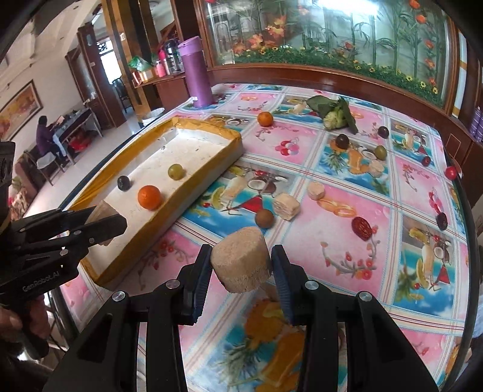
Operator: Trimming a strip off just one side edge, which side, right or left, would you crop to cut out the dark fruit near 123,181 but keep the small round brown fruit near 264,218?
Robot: left
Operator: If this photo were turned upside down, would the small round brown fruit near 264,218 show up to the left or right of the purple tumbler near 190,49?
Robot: left
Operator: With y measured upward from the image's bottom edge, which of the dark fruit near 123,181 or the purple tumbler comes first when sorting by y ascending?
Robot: the dark fruit
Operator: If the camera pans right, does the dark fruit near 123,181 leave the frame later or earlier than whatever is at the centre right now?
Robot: earlier
